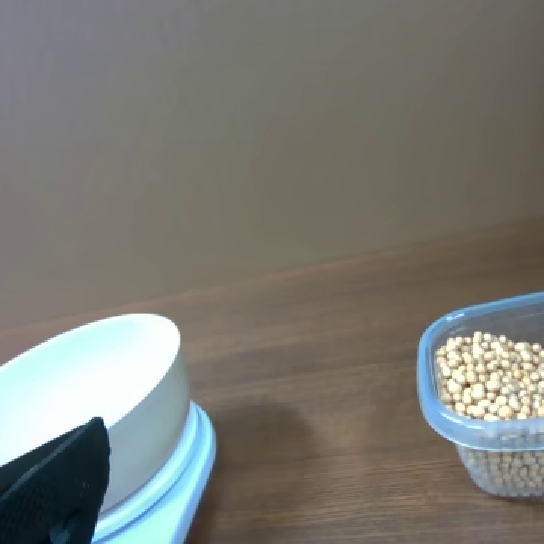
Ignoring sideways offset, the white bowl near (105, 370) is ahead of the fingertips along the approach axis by 25.1 centimetres.
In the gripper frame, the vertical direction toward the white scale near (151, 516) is down.
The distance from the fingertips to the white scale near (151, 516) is 26.7 centimetres.
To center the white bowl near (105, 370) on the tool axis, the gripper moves 19.7 centimetres left and 16.5 centimetres down.
